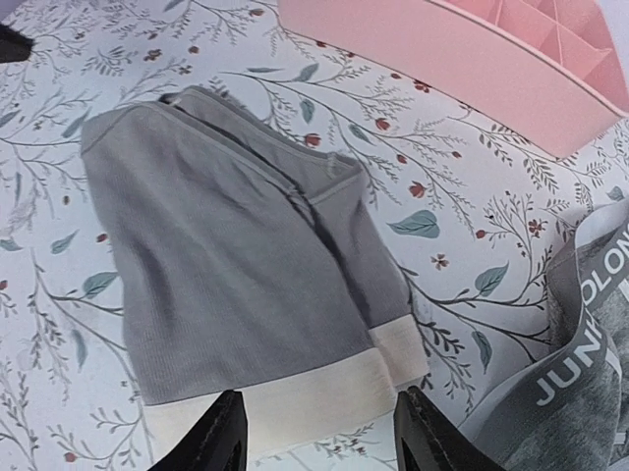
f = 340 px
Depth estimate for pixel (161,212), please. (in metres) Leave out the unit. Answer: 0.197
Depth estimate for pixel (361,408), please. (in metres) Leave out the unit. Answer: 0.165
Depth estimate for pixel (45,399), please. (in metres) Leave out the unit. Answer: 0.149
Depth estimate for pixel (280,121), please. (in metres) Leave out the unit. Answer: 0.224
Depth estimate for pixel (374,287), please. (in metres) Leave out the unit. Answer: 0.189
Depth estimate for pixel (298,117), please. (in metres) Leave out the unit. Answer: 0.226
